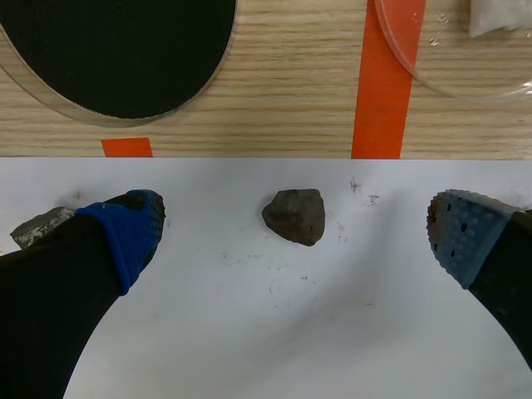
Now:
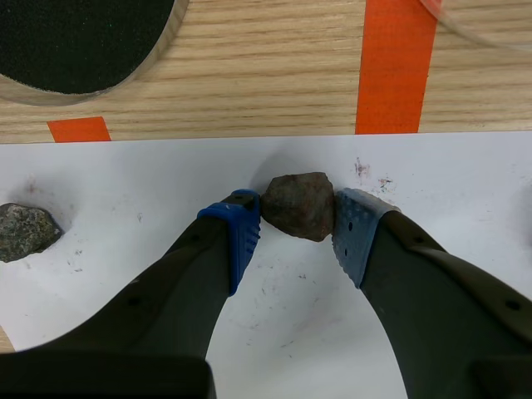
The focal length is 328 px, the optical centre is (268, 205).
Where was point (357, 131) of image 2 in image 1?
[352, 156]
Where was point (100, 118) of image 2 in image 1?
[146, 138]
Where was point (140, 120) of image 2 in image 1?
[179, 141]
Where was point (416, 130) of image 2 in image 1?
[398, 157]
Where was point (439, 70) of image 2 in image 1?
[415, 112]
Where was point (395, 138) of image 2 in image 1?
[382, 162]
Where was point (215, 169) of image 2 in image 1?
[237, 183]
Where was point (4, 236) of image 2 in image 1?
hidden
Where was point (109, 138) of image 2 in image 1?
[151, 154]
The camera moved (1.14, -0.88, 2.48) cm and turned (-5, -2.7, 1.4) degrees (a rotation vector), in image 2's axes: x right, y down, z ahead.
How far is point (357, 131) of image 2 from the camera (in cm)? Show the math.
In image 1: (352, 156)
Lens distortion: small
With the camera's turn undone = (352, 156) rotated by (5, 2.7, -1.4) degrees = (369, 123)
Disparity in x = 369 − 357 = 12 px
Pixels from centre = 369 − 268 = 101 px
Depth = (focal length × move right − pixels from centre × move ahead) / disparity = (328 × 1.14 − 101 × 2.48) / 12 = (373.92 − 250.48) / 12 = 123.44 / 12 = 10.3 cm
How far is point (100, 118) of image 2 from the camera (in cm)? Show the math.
In image 1: (146, 138)
Lens distortion: small
With the camera's turn undone = (146, 138) rotated by (5, 2.7, -1.4) degrees = (159, 112)
Disparity in x = 159 − 100 = 59 px
Pixels from centre = 159 − 268 = -109 px
Depth = (focal length × move right − pixels from centre × move ahead) / disparity = (328 × 1.14 − (-109) × 2.48) / 59 = (373.92 − (-270.32)) / 59 = 644.24 / 59 = 10.9 cm
